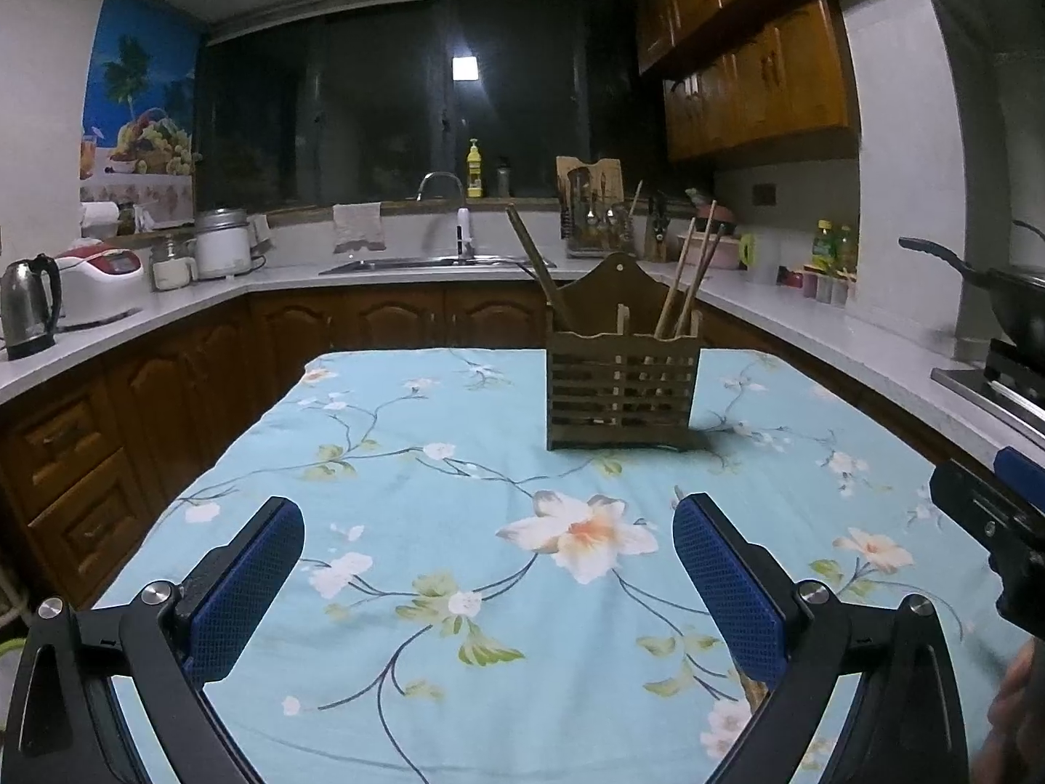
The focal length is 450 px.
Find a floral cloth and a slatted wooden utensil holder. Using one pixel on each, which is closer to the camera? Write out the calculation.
Floral cloth: at (488, 649), depth ~ 21.2 cm
Slatted wooden utensil holder: at (617, 389), depth ~ 40.6 cm
Compare the depths: 21.2 < 40.6
Answer: floral cloth
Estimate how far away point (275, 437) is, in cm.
44.8
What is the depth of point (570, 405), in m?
0.416
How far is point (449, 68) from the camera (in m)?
1.802
